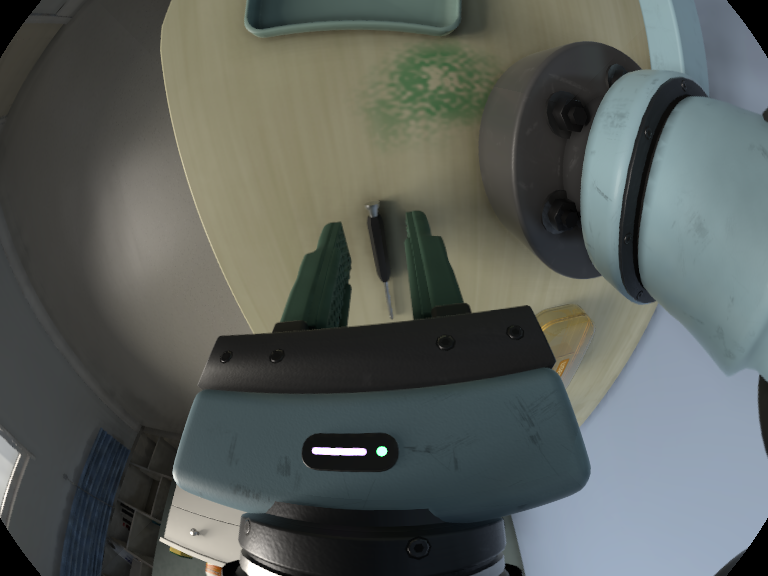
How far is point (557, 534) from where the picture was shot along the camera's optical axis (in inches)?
17.69

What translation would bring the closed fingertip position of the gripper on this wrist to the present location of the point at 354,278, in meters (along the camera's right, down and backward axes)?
(-0.017, 0.022, -0.044)

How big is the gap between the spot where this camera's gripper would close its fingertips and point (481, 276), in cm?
9.6

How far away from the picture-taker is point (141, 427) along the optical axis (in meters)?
1.52

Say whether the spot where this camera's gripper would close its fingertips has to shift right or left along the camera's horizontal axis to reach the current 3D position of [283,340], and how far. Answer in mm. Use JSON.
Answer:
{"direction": "left", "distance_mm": 24}

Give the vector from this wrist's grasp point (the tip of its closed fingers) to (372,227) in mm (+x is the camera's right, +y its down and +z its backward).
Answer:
(-3, -9, -14)

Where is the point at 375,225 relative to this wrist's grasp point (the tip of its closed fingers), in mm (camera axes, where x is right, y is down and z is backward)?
(-1, -10, -13)

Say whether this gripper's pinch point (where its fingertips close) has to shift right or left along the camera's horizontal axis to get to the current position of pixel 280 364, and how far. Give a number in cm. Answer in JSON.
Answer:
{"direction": "left", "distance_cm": 2.2}

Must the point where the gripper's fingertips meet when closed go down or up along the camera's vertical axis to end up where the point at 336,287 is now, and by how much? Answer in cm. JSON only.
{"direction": "down", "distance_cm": 2.8}

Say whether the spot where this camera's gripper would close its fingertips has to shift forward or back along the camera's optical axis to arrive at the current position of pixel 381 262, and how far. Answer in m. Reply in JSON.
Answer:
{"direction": "forward", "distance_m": 0.028}

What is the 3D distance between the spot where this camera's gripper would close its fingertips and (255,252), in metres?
0.09

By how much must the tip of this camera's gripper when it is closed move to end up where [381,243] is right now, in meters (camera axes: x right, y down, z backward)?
(0.002, 0.000, -0.020)

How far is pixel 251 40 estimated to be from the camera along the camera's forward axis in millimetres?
98

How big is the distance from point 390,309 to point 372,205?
0.272 feet

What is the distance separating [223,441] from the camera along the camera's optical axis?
0.154 feet

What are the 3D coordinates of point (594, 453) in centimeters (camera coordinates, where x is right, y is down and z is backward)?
(46.9, 36.9, -39.0)

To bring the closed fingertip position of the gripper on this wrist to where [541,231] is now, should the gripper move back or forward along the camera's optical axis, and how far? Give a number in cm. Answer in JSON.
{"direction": "back", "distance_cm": 2.0}

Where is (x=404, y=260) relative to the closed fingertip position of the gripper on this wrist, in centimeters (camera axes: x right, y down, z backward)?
(1.8, 0.9, -3.8)
